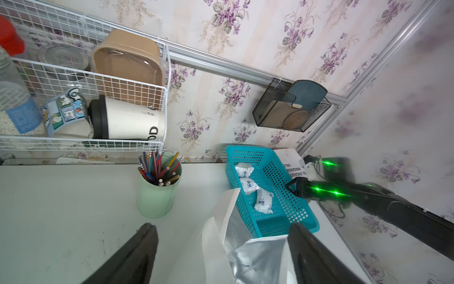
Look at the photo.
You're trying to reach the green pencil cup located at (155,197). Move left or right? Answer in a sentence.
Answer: The green pencil cup located at (155,197) is positioned to the gripper's left.
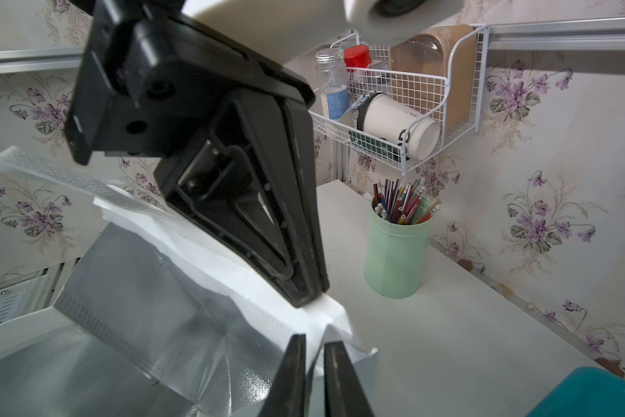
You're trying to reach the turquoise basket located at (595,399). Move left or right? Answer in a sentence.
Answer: The turquoise basket located at (595,399) is positioned to the gripper's right.
